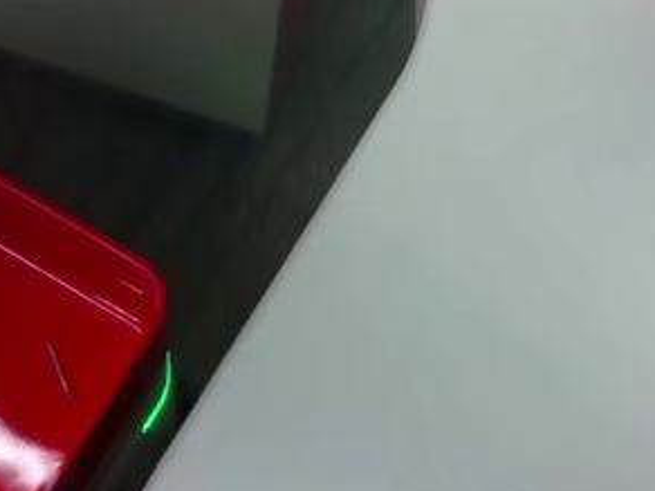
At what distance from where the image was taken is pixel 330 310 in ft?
0.709

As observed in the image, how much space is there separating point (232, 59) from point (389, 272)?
73.3 centimetres

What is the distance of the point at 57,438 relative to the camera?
719 mm

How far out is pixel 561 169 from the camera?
0.746 ft

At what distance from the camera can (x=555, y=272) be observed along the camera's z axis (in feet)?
0.725

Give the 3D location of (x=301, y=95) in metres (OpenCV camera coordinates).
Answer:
(-0.021, -0.124, 1.131)

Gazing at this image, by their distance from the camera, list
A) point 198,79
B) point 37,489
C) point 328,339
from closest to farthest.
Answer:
point 328,339
point 37,489
point 198,79

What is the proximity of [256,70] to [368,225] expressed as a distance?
2.430 ft

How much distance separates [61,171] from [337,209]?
0.894 metres

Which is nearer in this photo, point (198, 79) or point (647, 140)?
point (647, 140)

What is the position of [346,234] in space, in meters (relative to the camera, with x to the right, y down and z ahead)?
(0.003, -0.002, 0.221)

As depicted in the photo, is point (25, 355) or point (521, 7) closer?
point (521, 7)

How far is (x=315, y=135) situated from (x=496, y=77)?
0.892m

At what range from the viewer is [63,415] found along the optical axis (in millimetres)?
723

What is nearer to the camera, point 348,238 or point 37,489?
point 348,238

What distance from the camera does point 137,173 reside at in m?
1.095

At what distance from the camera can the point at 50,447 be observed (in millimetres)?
717

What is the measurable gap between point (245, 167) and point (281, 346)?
89.8cm

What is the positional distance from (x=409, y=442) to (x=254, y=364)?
27 mm

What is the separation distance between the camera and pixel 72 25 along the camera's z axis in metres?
0.933

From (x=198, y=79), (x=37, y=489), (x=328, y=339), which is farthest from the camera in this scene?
(x=198, y=79)

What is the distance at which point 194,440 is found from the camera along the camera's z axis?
207mm

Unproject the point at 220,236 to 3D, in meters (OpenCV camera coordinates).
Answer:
(-0.085, -0.007, 1.086)
